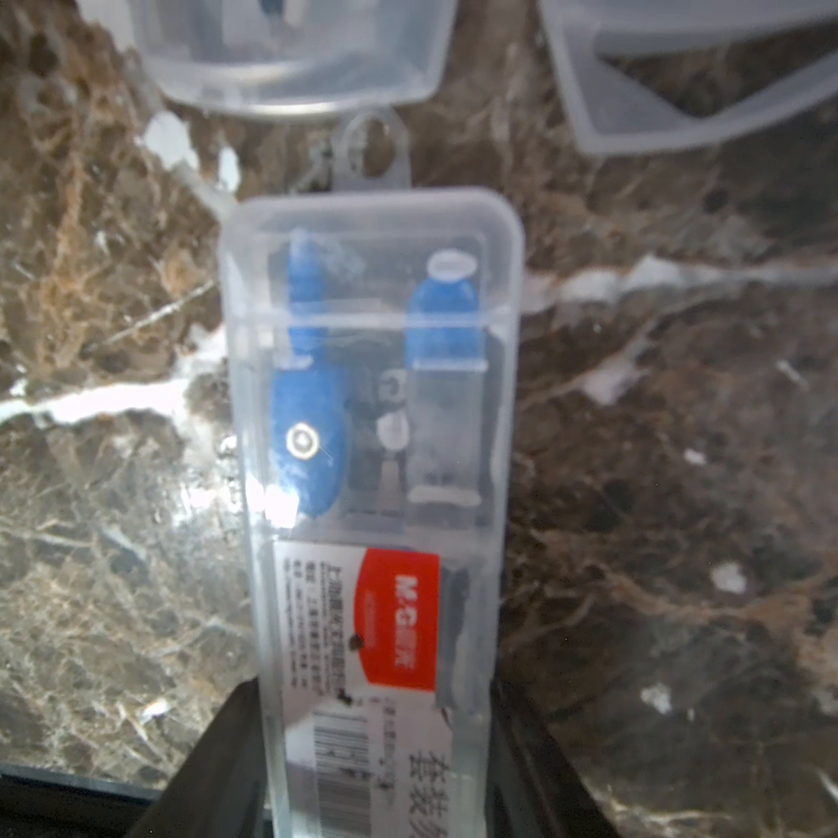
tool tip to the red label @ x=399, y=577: 38mm
